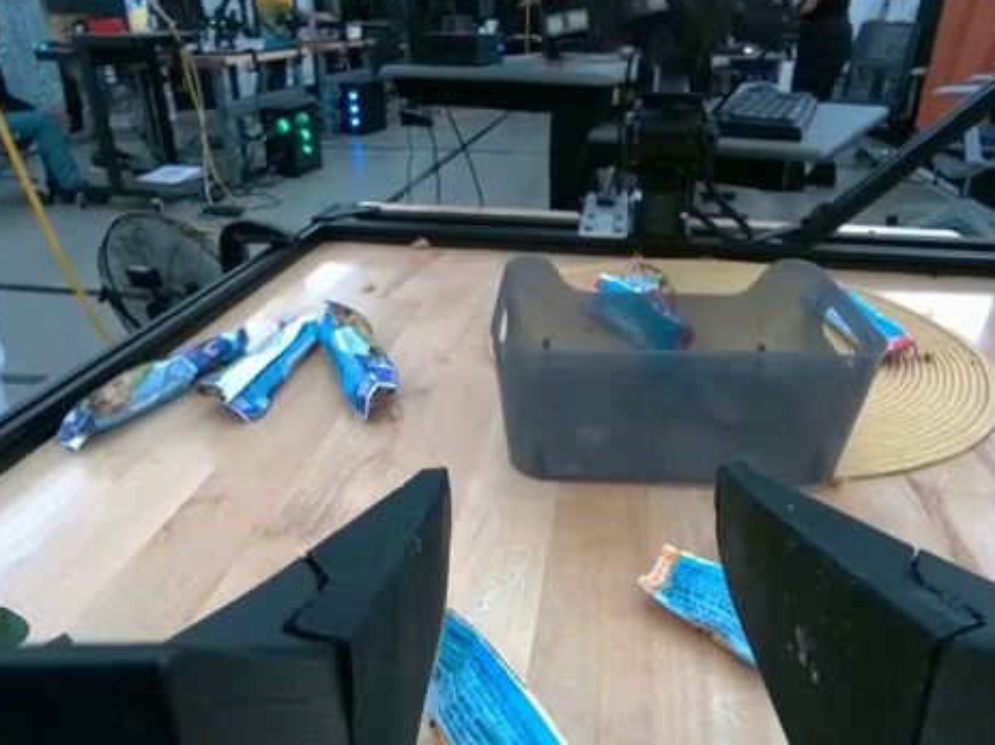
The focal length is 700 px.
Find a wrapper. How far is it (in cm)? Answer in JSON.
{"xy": [147, 387], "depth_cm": 43.7}
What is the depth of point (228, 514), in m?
0.36
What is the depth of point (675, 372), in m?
0.34
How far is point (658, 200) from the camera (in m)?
0.71
